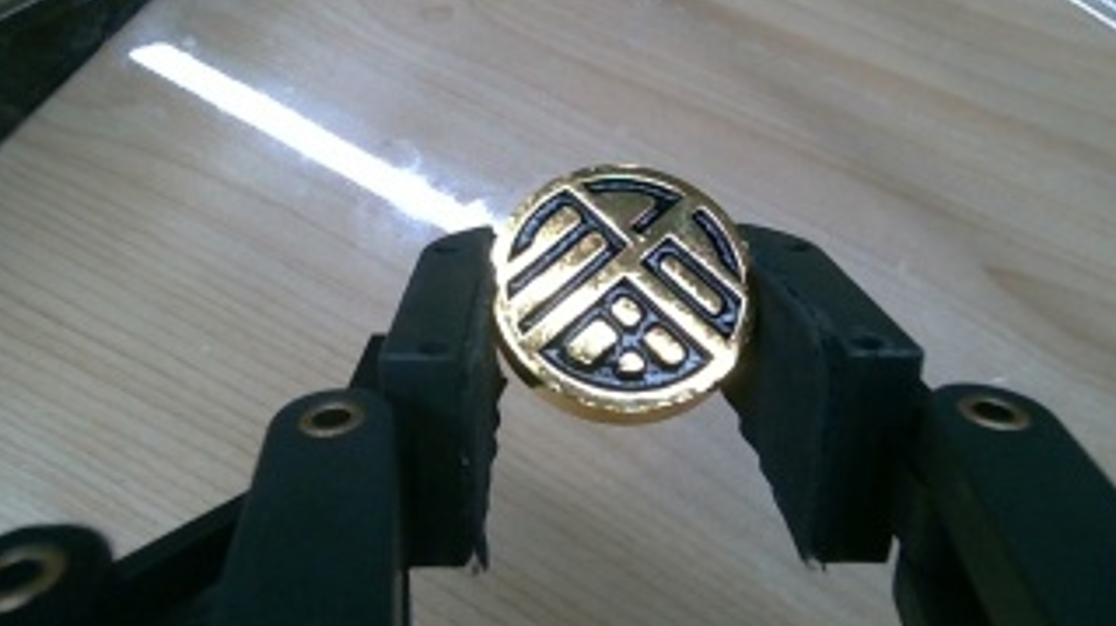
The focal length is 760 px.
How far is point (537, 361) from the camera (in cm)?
8.7
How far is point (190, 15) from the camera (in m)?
0.213
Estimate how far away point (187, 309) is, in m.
0.175
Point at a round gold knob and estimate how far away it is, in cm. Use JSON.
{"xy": [617, 250], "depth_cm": 9.4}
